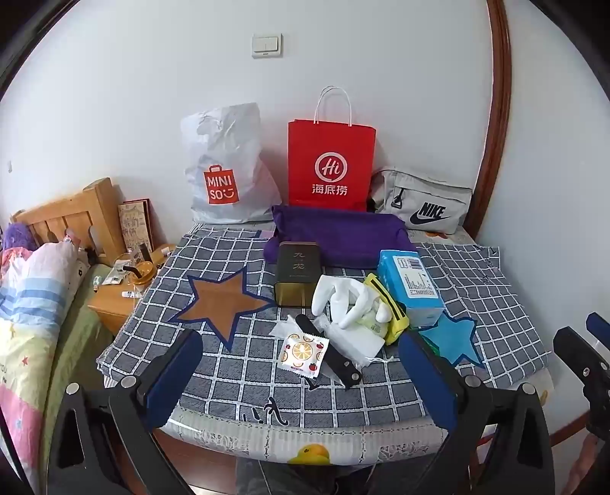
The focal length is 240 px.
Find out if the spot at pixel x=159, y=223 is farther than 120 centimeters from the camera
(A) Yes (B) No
(B)
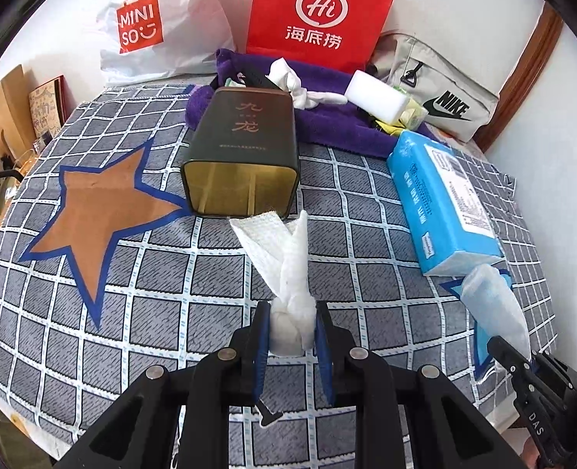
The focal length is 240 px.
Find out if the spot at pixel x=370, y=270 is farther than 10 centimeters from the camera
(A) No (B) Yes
(B)
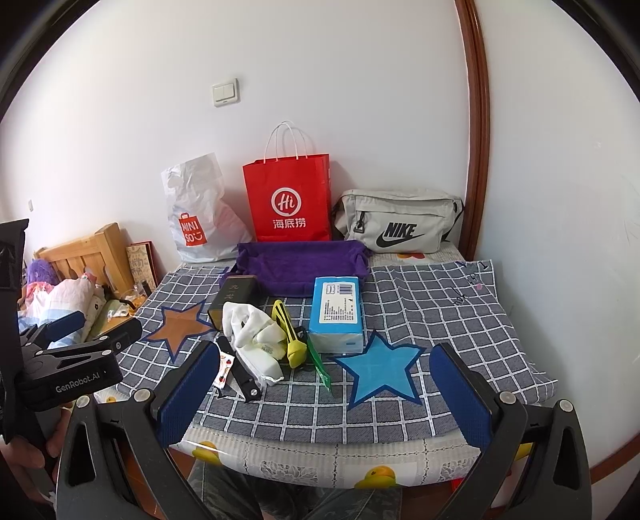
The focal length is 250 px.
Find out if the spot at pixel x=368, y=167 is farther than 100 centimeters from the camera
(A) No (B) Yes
(A)
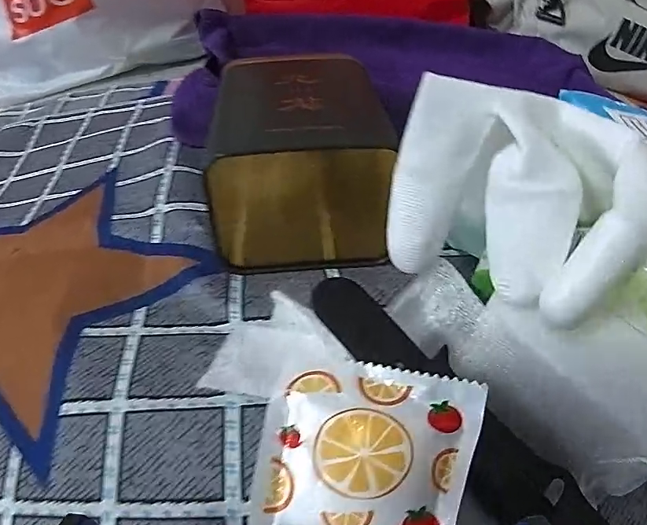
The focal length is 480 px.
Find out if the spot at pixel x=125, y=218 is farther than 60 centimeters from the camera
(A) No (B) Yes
(A)
